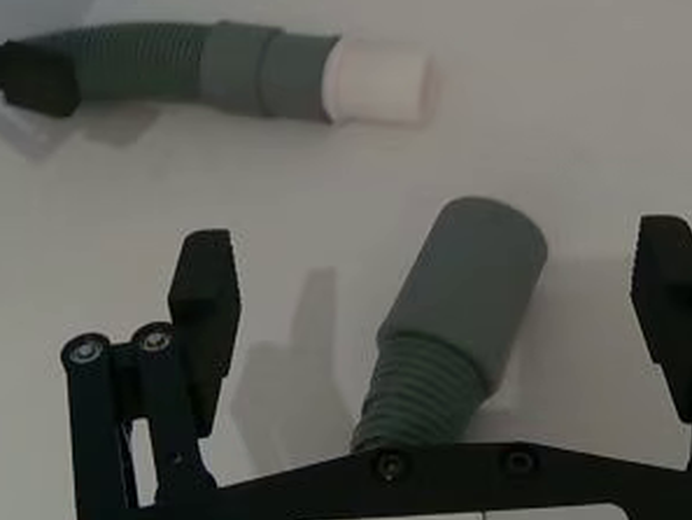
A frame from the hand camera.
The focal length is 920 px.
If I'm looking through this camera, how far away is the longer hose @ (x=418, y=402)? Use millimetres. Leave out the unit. 228
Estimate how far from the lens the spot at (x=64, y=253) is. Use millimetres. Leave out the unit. 321
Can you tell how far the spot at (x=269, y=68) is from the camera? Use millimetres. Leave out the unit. 319
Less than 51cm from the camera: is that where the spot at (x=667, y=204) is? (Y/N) Y
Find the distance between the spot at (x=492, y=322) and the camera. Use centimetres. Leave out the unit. 24
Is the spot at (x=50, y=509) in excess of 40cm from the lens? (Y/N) N
